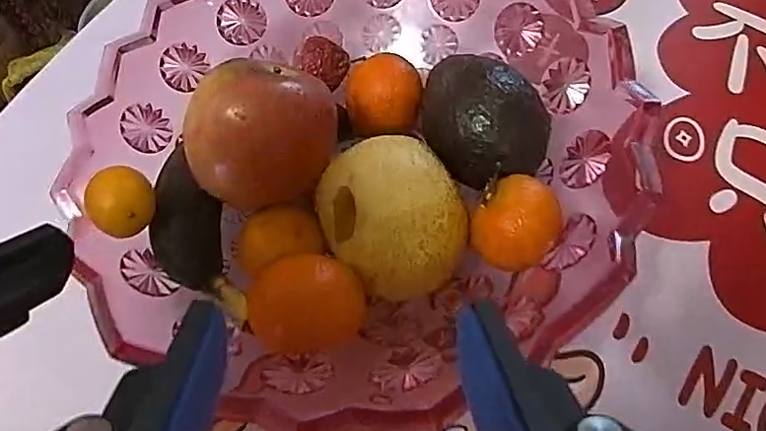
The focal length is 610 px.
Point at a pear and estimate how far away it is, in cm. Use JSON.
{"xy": [389, 220], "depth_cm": 23.3}
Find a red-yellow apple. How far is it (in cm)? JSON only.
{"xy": [261, 134], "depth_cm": 24.6}
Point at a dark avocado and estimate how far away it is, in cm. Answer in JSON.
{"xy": [488, 121], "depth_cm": 25.1}
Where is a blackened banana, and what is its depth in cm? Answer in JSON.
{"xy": [181, 223], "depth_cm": 26.1}
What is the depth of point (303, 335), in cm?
22.0
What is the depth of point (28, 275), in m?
0.12
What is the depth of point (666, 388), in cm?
23.4
